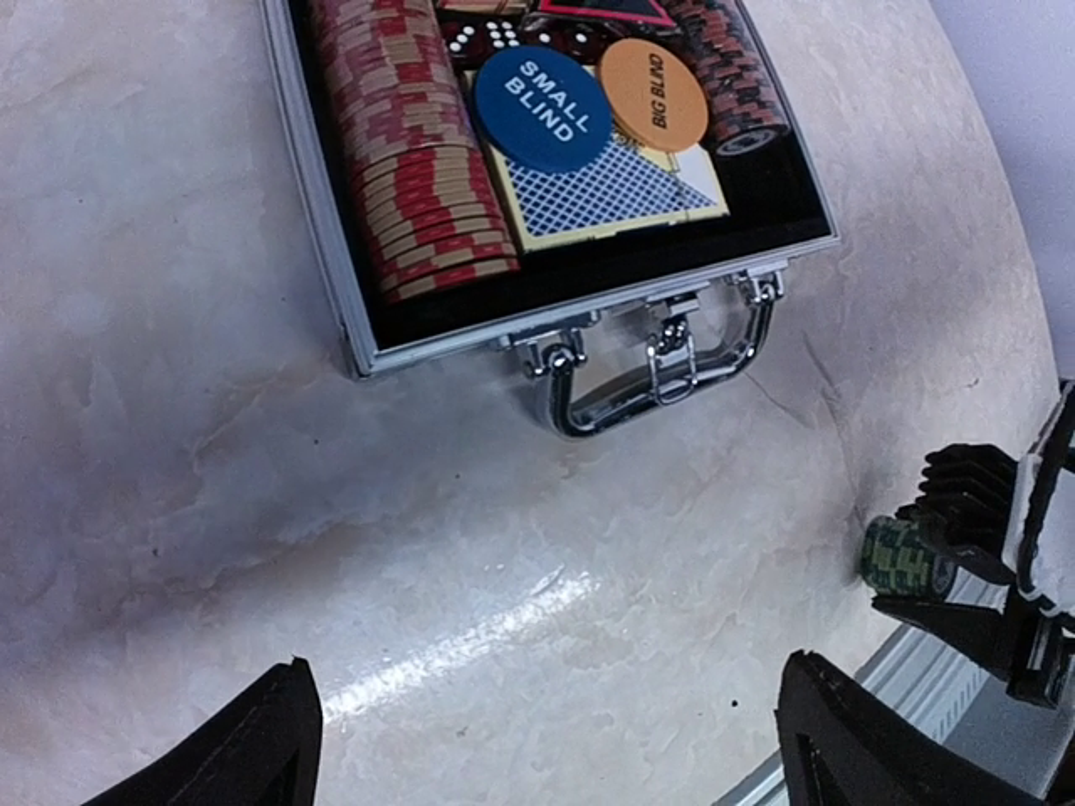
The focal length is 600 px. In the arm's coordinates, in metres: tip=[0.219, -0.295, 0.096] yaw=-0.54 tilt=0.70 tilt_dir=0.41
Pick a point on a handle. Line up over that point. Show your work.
Handle: at (664, 360)
Where the gripper would land: (417, 595)
Error right in the image ≈ 0.081 m
Error up in the image ≈ 0.074 m
Image right, in the arm's axes = (cos(yaw), sin(yaw)) = (cos(-0.54), sin(-0.54)) = (0.858, -0.514)
Image up, in the arm's axes = (-sin(yaw), cos(yaw)) = (0.514, 0.858)
Move = error right * image right + error up * image up = 0.081 * (0.858, -0.514) + 0.074 * (0.514, 0.858) = (0.108, 0.022) m
Goal = tip + move = (0.219, -0.295) + (0.108, 0.022) = (0.327, -0.273) m
Distance to move = sqrt(0.108^2 + 0.022^2) = 0.110 m
Lined up before moving (within 0.02 m)? 0.110 >= 0.02, so no
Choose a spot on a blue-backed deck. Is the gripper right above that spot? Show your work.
Blue-backed deck: at (605, 192)
Where the gripper would land: (417, 595)
Error right in the image ≈ 0.054 m
Error up in the image ≈ 0.127 m
Image right, in the arm's axes = (cos(yaw), sin(yaw)) = (cos(-0.54), sin(-0.54)) = (0.858, -0.514)
Image up, in the arm's axes = (-sin(yaw), cos(yaw)) = (0.514, 0.858)
Move = error right * image right + error up * image up = 0.054 * (0.858, -0.514) + 0.127 * (0.514, 0.858) = (0.112, 0.081) m
Goal = tip + move = (0.219, -0.295) + (0.112, 0.081) = (0.331, -0.214) m
Distance to move = sqrt(0.112^2 + 0.081^2) = 0.138 m
Lined up (within 0.02 m)? 0.138 >= 0.02, so no
